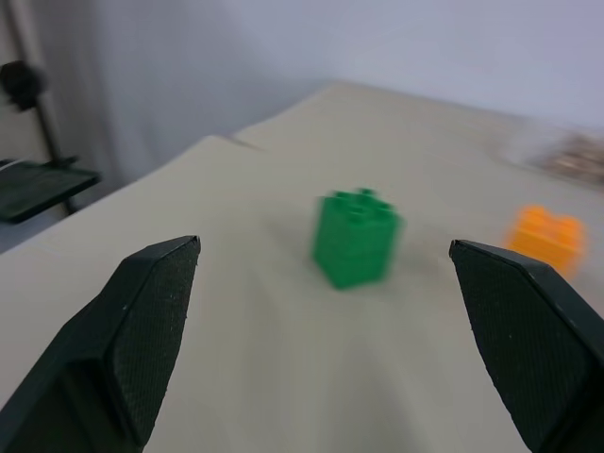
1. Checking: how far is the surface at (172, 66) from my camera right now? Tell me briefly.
Maybe 79.6 centimetres.
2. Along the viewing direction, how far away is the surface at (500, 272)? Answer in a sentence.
That's 7.9 centimetres.
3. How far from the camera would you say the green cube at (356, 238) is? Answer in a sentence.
It's about 19.1 centimetres away.
